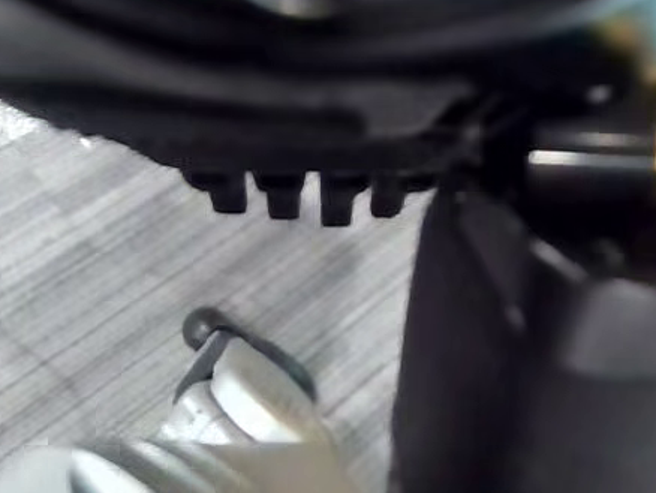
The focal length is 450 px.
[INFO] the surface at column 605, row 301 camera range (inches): 1.6
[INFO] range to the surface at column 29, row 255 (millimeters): 559
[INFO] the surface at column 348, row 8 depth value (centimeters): 4.4
